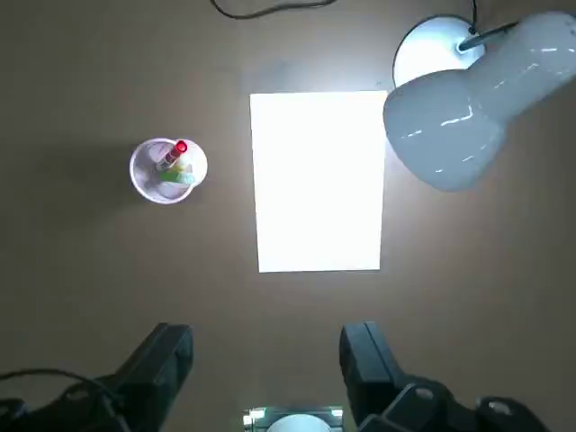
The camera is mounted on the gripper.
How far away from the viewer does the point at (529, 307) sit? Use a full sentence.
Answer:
The point at (529, 307) lies at roughly 64.3 cm from the camera.
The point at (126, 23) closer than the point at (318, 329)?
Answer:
yes
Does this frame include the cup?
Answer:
yes
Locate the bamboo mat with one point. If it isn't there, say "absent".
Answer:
absent
